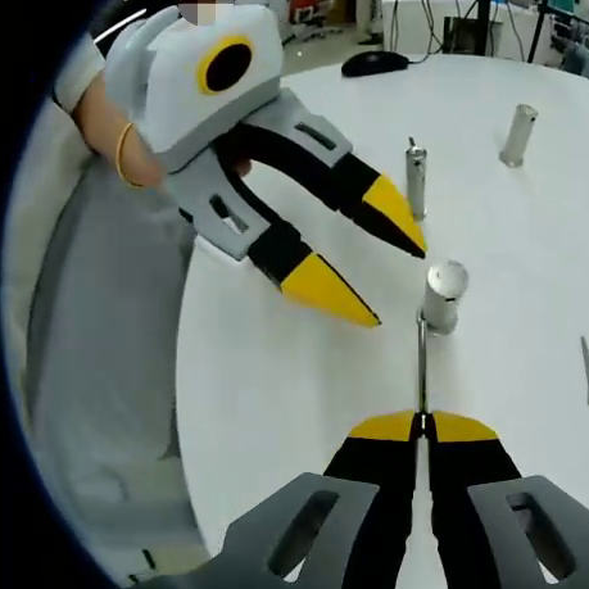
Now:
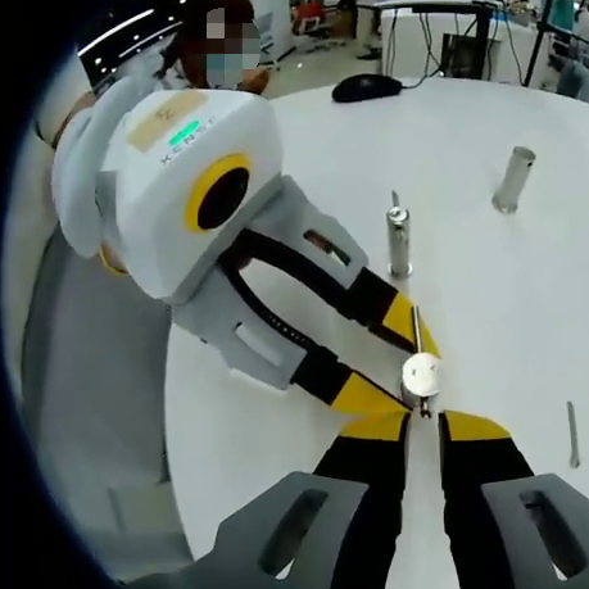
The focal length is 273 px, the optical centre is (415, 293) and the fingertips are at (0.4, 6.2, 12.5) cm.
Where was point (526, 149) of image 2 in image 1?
[529, 106]
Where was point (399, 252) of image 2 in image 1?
[416, 189]
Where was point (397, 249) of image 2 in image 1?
[414, 186]
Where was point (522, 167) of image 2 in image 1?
[526, 122]
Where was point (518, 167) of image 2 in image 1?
[522, 123]
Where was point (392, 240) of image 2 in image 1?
[409, 175]
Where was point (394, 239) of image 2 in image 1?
[412, 174]
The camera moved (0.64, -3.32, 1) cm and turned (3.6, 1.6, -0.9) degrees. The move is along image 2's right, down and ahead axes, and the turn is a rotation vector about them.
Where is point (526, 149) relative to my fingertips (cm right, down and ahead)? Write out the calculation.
In image 1: (529, 106)
Lens distortion: too large to triangulate
Estimated depth ≈ 18.6 cm
Right of the camera ≈ 9.0 cm
Down from the camera ≈ -11.7 cm
From the fingertips = (right, down, depth) - fingertips = (9.0, -11.7, 18.6) - (0.4, 6.2, 12.5) = (8.6, -17.9, 6.1) cm
If I closed now, would that point be between the fingertips? no
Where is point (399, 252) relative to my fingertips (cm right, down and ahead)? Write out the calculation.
In image 1: (416, 189)
Lens distortion: too large to triangulate
Estimated depth ≈ 17.5 cm
Right of the camera = (x - centre x) * depth / focal length = (399 - 415) * 17.5 / 273 = -1.0 cm
Down from the camera = (y - centre y) * depth / focal length = (252 - 293) * 17.5 / 273 = -2.6 cm
From the fingertips = (right, down, depth) - fingertips = (-1.0, -2.6, 17.5) - (0.4, 6.2, 12.5) = (-1.4, -8.8, 5.0) cm
If I closed now, would that point be between the fingertips? no
